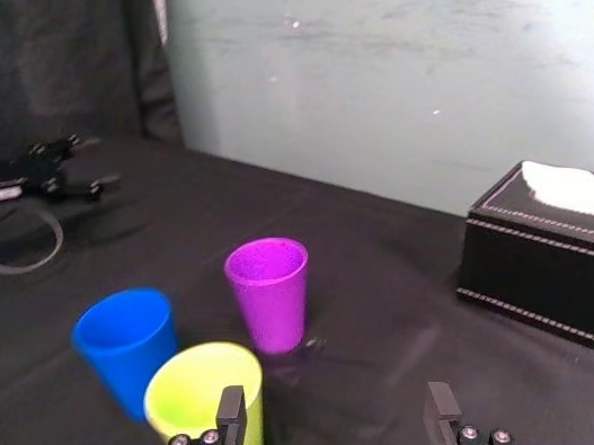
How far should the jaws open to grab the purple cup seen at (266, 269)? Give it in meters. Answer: 0.054 m
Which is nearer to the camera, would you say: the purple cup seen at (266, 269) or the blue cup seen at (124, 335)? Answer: the blue cup
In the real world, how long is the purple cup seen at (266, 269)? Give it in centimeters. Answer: 9.7 cm
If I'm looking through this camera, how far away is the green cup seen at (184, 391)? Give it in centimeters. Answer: 27.2 cm
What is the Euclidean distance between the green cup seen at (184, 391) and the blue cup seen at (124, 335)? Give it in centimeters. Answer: 9.7 cm
